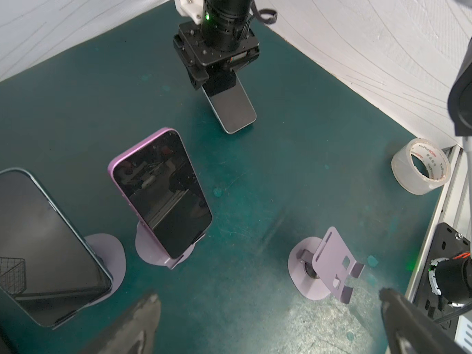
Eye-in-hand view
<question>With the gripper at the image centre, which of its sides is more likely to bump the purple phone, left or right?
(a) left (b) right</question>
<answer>(a)</answer>
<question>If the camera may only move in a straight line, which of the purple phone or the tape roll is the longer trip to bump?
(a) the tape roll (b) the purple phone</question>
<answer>(a)</answer>
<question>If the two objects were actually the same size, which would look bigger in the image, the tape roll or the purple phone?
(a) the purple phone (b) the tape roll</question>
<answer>(a)</answer>
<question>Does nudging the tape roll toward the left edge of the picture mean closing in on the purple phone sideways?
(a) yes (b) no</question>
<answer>(a)</answer>
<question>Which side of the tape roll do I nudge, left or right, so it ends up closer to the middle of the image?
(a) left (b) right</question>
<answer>(b)</answer>
